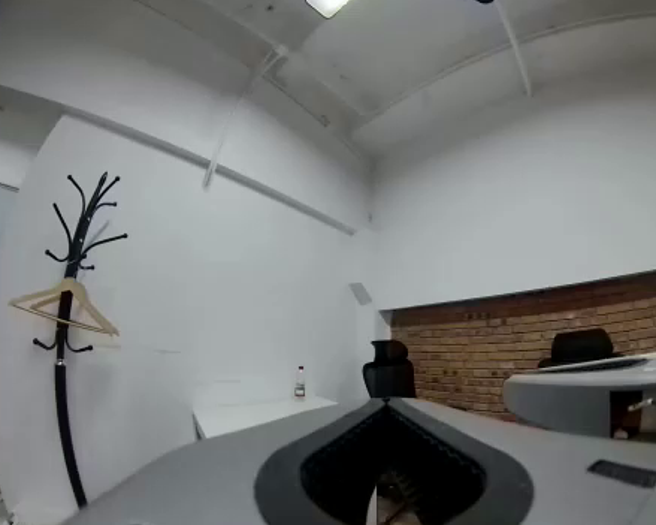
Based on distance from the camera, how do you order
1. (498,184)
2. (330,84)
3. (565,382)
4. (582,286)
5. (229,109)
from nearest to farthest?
(565,382) → (582,286) → (498,184) → (229,109) → (330,84)

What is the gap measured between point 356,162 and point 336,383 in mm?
2237

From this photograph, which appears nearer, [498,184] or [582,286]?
[582,286]

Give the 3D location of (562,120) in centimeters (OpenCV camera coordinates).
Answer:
(168.5, -118.1, 99.7)

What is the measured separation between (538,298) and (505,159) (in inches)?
43.81

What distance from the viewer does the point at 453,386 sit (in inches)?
53.44

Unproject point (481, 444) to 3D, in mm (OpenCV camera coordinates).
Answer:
(43, 55, 44)

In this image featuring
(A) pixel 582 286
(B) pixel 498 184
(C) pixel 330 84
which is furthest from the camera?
(C) pixel 330 84

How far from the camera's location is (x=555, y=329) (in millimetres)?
928

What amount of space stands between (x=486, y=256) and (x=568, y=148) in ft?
3.458

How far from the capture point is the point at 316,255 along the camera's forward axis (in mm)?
1878

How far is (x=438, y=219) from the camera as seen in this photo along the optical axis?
170.8 cm

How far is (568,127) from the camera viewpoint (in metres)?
0.959

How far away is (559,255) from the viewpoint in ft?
3.043

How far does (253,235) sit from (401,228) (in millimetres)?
1265

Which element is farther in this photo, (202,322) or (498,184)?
(498,184)

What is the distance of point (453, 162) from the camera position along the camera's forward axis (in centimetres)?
173.1

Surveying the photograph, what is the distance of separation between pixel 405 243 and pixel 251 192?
4.299 ft

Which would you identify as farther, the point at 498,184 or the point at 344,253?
the point at 344,253

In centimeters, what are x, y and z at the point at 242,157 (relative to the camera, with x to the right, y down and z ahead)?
(-62.8, -74.5, 158.2)

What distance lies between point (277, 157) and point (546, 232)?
6.648 ft

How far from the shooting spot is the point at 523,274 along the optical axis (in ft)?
3.561

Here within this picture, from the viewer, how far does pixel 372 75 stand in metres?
1.819
